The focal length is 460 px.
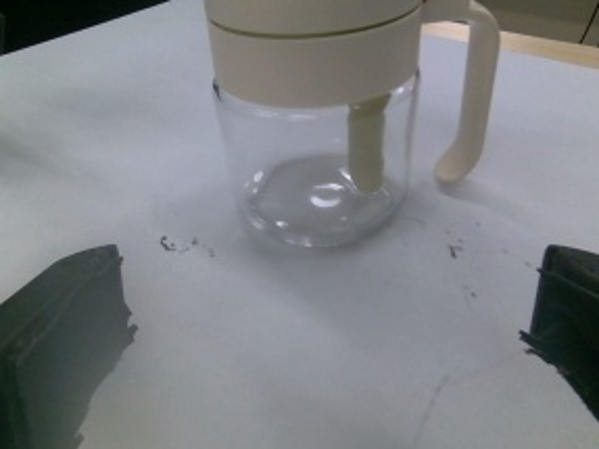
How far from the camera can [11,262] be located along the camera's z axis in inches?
8.21

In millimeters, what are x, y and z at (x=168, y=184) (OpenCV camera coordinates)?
(-73, -22, 250)

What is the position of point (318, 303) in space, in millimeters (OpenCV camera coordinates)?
(7, 31, 180)

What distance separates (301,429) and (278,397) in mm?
13

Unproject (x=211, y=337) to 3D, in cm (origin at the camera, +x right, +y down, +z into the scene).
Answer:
(-3.3, 4.3, 17.0)

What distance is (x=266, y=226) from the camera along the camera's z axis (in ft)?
0.684

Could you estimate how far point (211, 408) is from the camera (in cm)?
14.8

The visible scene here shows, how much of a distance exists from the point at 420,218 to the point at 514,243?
0.136ft

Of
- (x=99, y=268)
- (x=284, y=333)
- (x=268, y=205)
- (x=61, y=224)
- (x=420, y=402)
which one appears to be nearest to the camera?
(x=99, y=268)

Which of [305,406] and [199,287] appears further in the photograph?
[199,287]

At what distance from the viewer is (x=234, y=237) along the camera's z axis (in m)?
0.213

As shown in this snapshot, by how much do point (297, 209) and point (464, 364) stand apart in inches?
3.45

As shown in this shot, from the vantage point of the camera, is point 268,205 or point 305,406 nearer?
point 305,406

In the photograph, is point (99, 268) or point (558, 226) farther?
point (558, 226)

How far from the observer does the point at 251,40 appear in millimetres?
150

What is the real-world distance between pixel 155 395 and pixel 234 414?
0.096 feet

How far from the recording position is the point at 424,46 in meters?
0.379

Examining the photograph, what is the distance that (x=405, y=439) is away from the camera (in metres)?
0.137

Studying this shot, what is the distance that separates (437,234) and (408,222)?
0.049ft

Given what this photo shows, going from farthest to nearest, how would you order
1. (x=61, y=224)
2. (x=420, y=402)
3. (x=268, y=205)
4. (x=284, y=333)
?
1. (x=61, y=224)
2. (x=268, y=205)
3. (x=284, y=333)
4. (x=420, y=402)

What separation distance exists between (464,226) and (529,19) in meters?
1.350

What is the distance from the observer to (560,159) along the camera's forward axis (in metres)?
0.245

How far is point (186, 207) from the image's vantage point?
233 millimetres
